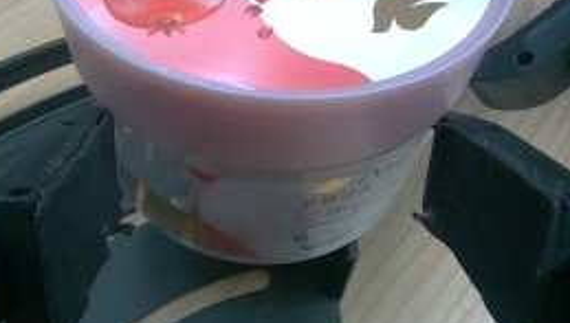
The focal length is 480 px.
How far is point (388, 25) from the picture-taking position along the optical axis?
0.079 metres

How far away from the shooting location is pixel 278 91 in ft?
0.221

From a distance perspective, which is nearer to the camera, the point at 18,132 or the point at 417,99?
the point at 417,99

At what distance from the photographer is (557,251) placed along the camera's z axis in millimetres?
65

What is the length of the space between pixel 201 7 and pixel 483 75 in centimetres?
6.4

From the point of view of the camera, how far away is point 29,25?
24.9cm

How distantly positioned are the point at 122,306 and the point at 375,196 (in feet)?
0.347

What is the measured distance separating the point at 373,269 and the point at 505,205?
11.4 cm

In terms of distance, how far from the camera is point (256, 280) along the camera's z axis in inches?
6.82

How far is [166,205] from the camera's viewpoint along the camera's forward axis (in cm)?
10.2

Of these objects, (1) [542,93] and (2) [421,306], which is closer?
(1) [542,93]

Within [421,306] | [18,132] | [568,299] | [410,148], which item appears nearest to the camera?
[568,299]

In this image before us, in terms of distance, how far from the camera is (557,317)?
69 millimetres

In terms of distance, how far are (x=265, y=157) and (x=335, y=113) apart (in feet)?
0.046

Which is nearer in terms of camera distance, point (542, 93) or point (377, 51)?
point (377, 51)

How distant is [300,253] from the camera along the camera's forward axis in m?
0.113

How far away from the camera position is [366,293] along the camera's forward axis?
0.175 metres

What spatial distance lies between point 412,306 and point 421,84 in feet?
0.394

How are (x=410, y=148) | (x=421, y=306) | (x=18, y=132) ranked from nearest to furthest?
(x=410, y=148)
(x=421, y=306)
(x=18, y=132)

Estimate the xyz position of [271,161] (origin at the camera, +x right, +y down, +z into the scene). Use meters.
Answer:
(-0.002, 0.000, 0.078)

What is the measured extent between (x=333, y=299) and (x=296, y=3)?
11.8cm

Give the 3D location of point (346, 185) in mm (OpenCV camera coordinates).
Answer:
(11, 4, 90)

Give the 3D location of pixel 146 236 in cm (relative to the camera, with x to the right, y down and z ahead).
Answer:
(-5.3, 2.8, 18.0)
